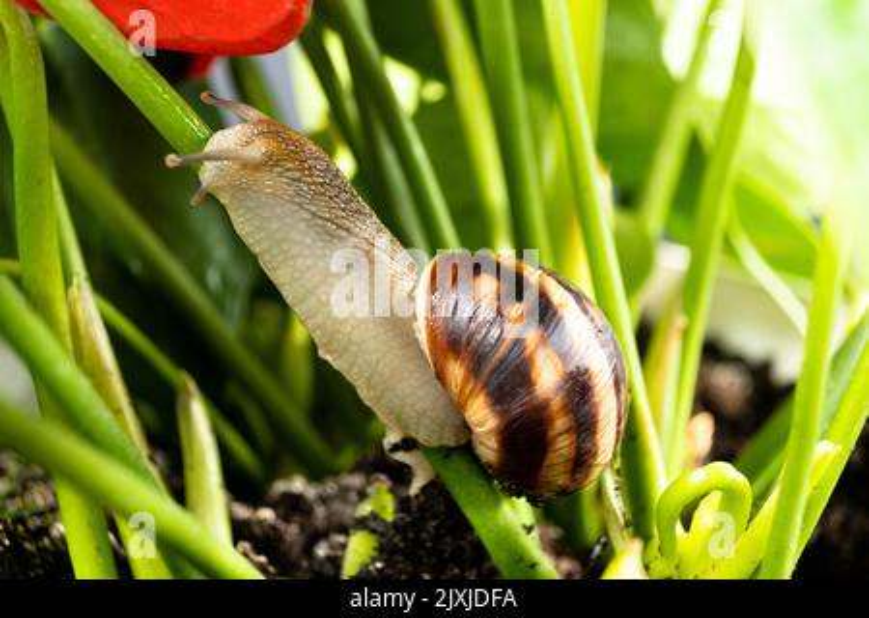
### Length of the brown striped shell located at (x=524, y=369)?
Probably 37 millimetres.

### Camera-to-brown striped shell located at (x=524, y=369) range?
The brown striped shell located at (x=524, y=369) sits about 248 millimetres away.

